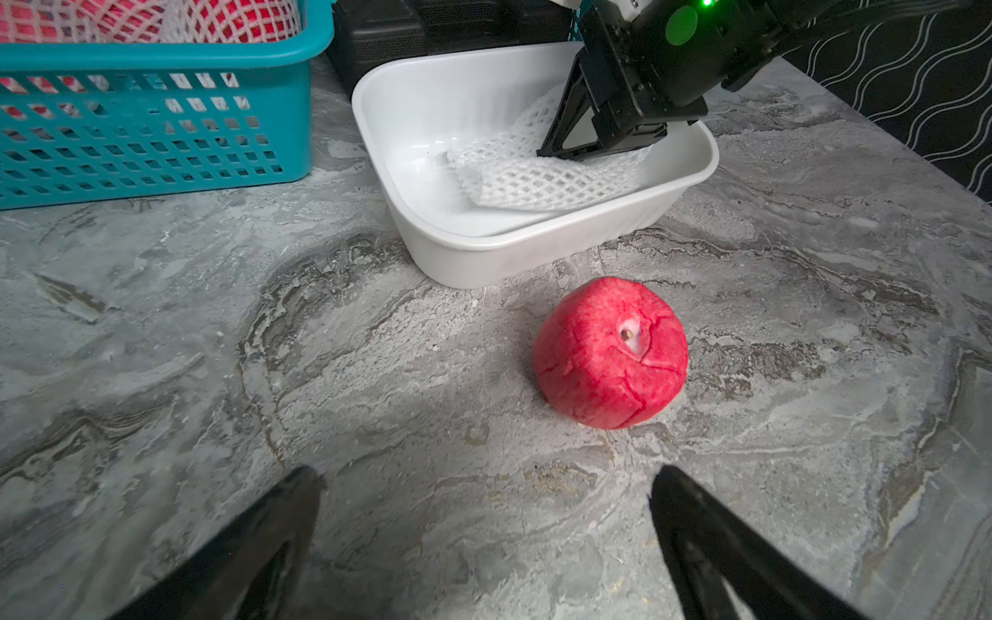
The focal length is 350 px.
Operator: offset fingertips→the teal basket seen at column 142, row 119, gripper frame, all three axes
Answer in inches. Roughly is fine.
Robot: 7 inches to the left, then 3 inches up, then 6 inches forward.
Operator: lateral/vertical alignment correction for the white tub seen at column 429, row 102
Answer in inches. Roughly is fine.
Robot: 2 inches to the left, then 4 inches up.
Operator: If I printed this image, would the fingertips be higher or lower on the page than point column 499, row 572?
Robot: Higher.
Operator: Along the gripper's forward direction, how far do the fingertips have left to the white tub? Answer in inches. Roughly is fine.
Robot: Approximately 9 inches.
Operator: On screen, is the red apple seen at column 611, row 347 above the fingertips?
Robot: Yes.
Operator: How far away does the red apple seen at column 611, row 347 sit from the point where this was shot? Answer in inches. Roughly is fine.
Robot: Approximately 6 inches.
